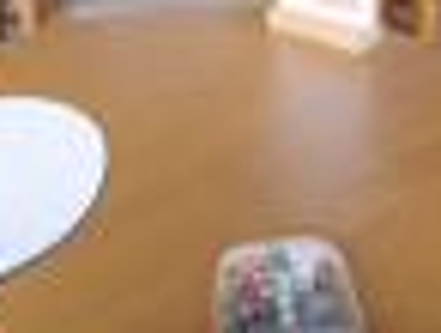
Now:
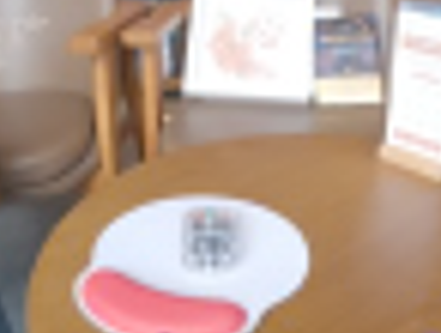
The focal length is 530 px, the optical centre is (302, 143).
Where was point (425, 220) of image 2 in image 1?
[325, 112]
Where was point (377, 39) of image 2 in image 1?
out of view
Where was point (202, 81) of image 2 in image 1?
out of view
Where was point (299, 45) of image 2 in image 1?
out of view
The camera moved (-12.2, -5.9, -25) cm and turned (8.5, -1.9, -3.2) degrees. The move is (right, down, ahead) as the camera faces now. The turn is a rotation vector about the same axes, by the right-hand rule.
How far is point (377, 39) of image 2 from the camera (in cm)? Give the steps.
Same point in image 1: out of view, so can't triangulate
Depth ≈ 125.8 cm
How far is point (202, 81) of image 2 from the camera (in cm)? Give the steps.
Same point in image 1: out of view, so can't triangulate
Depth ≈ 123.0 cm
